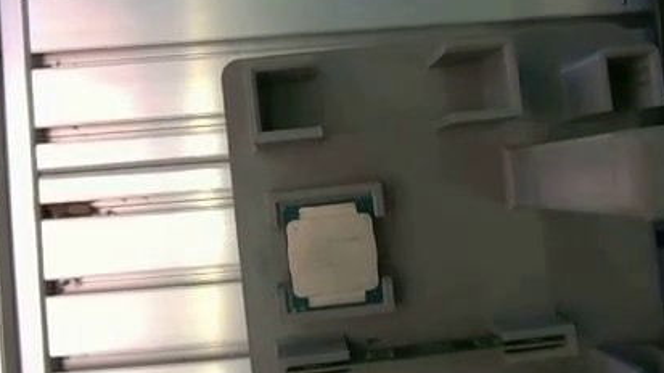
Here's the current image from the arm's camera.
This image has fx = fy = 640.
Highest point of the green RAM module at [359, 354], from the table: 0.9 inches
